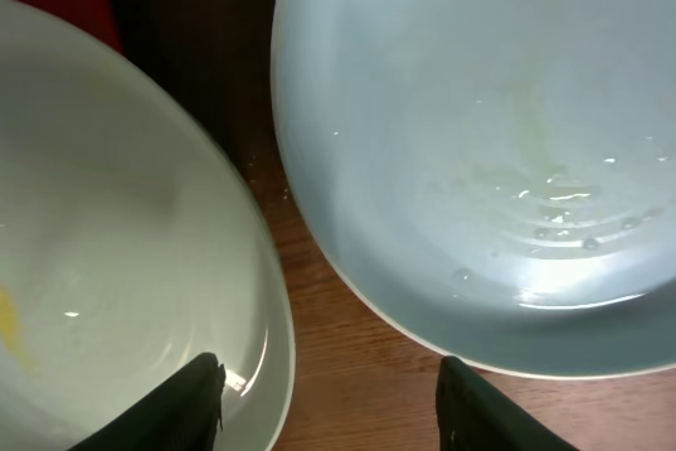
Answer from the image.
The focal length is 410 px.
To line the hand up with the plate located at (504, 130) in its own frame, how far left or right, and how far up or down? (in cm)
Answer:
5.6 centimetres right, 4.5 centimetres up
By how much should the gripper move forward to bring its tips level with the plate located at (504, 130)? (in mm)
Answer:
~59 millimetres
